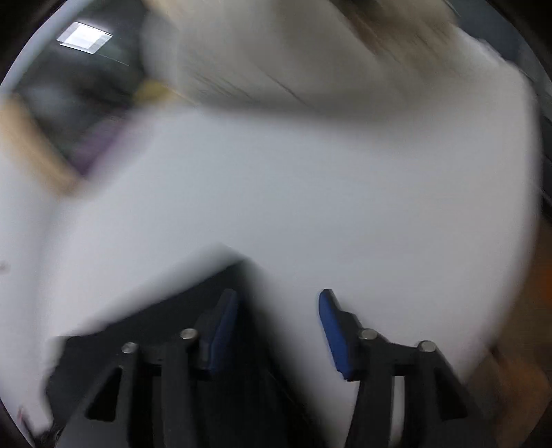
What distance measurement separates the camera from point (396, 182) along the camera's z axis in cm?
21.4

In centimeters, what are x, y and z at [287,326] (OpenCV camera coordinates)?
(0.9, 8.2, 17.9)

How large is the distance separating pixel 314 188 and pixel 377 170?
0.084m

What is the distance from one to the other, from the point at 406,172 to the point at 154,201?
43.1 centimetres

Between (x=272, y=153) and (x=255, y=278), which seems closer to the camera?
(x=255, y=278)

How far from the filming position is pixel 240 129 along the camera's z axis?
1.250 ft

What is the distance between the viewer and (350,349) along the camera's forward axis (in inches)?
2.85

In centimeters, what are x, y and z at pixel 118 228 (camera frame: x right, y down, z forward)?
(-36.3, -1.8, 38.3)

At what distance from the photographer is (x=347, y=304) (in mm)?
171

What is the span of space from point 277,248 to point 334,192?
0.301ft

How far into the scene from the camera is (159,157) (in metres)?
0.471

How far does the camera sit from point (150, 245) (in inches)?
11.92

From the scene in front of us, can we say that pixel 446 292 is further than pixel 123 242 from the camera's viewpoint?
No

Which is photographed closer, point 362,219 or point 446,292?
point 446,292

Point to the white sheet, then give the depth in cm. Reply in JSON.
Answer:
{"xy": [309, 193], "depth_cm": 24.4}

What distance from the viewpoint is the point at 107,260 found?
0.342 m

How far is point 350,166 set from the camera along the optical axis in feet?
0.803
